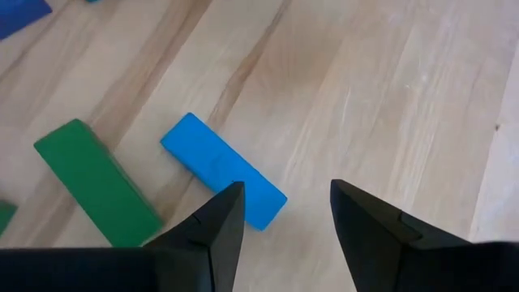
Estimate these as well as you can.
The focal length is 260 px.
1. Wedging a spacer between the green block at (98, 182) and the blue block at (223, 169), should it be placed just left or right of the blue block at (223, 169) in the image?
Left.
2. Would a hand coming straight in from the left edge of the frame pass the blue block at (223, 169)'s horizontal position before reaching the green block at (98, 182)'s?
No.
